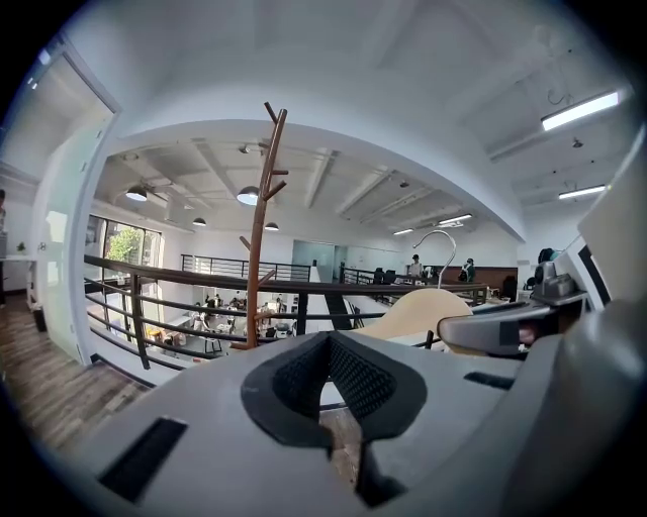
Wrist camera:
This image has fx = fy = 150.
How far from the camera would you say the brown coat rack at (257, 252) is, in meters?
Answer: 0.466
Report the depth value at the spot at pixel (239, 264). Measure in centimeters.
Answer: 605.0
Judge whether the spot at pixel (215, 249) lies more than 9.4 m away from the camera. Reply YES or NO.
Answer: NO
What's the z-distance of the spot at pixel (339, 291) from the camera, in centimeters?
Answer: 105.6
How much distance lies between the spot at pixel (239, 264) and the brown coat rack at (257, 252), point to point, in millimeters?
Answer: 6569
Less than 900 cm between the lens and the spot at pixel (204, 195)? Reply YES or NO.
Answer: YES
